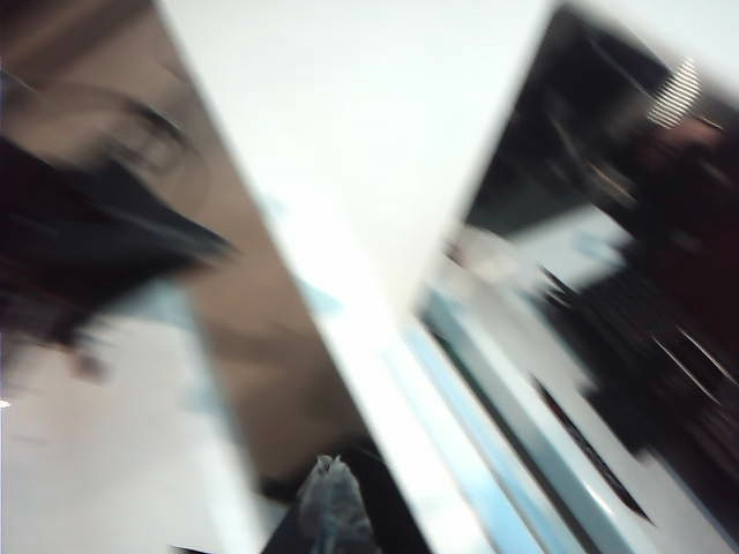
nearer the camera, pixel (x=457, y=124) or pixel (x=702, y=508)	pixel (x=702, y=508)
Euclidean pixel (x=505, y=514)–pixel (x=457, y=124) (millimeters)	280
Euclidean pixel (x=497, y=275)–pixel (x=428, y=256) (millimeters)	51
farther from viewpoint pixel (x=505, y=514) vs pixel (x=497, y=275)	pixel (x=497, y=275)
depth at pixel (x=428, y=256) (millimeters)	371
